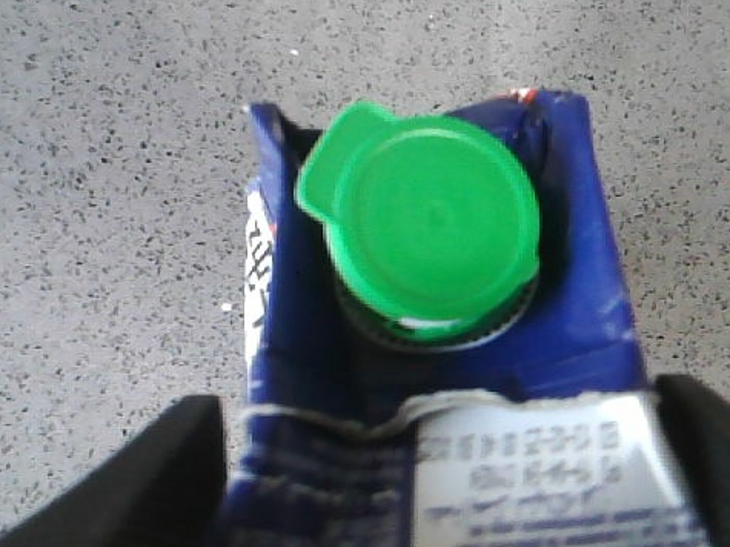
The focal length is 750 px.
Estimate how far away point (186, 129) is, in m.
0.303
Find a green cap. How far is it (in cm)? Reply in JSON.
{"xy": [421, 226], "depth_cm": 10.7}
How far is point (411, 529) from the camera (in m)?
0.099
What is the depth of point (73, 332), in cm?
28.4
